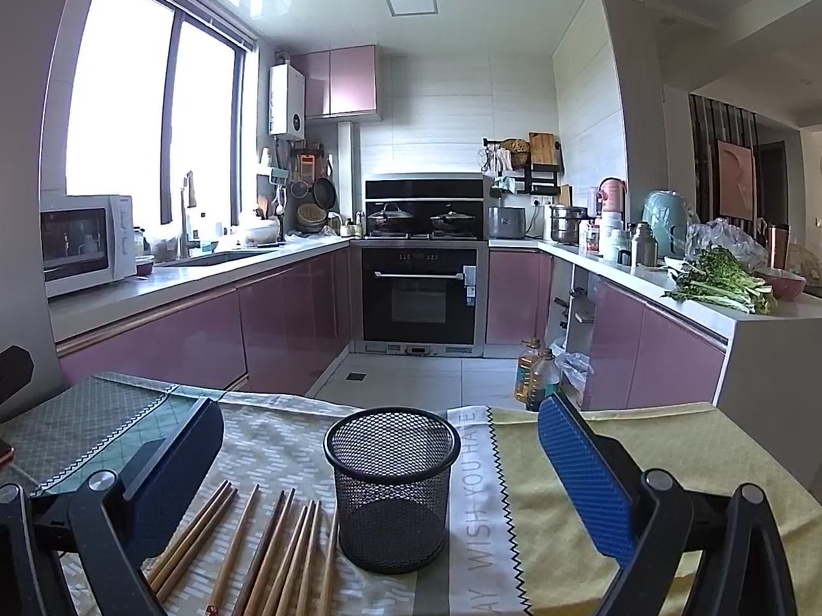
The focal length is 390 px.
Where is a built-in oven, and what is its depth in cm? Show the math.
Position in the image: (418, 294)
Opposite edges: (361, 296), (485, 299)
Apparent size = √((485 - 361)² + (299 - 296)²) = 124 px
True size ≈ 82.7 cm
Depth = focal length · true size / apparent size = 390 · 82.7 / 124 = 260.1 cm
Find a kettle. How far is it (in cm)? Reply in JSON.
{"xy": [668, 215], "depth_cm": 132.3}
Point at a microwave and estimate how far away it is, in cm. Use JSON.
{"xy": [85, 242], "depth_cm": 79.7}
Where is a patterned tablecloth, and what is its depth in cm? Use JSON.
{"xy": [502, 581], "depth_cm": 20.6}
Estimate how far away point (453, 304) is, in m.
2.533
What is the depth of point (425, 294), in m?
2.555
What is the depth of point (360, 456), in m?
0.266
